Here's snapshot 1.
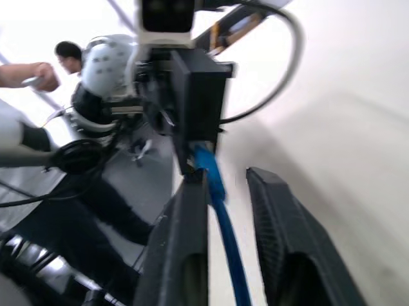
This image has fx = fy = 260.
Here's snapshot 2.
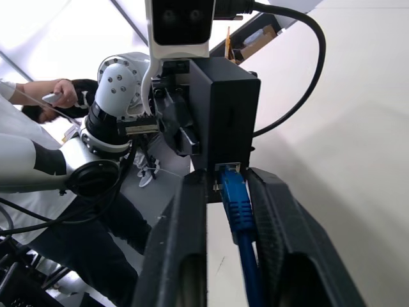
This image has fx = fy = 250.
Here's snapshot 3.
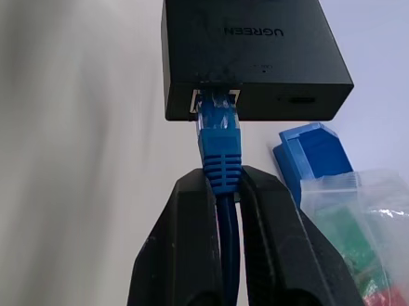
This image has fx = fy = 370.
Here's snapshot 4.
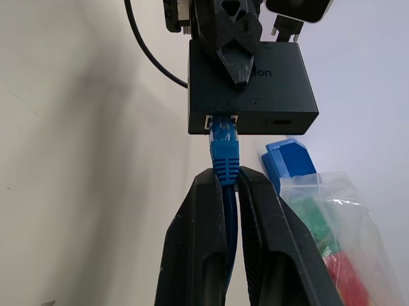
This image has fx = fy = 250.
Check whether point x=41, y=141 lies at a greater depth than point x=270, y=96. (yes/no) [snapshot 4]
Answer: yes
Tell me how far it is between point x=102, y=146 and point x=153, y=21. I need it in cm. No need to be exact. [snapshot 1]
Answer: 20 centimetres
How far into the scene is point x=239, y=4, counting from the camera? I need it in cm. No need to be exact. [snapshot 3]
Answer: 13 centimetres
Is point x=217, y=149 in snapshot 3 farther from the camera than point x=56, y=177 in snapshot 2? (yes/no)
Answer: no
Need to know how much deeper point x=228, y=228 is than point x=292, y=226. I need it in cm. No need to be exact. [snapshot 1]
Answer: 3 centimetres
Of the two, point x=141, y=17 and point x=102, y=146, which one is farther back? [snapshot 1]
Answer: point x=102, y=146
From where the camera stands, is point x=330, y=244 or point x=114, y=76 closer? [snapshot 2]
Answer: point x=330, y=244
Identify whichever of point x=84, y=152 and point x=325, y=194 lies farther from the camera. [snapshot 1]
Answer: point x=84, y=152
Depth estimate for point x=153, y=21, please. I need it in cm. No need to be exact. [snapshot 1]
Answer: 16 centimetres
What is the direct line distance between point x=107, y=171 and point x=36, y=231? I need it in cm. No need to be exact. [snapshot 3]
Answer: 7 centimetres
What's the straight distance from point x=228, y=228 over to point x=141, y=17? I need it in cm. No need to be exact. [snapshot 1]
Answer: 14 centimetres
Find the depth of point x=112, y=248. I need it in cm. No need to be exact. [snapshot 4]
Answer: 16 centimetres
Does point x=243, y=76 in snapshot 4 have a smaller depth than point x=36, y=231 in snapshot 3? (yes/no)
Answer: yes
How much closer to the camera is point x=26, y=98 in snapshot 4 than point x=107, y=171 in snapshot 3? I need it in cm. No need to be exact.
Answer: 7 centimetres
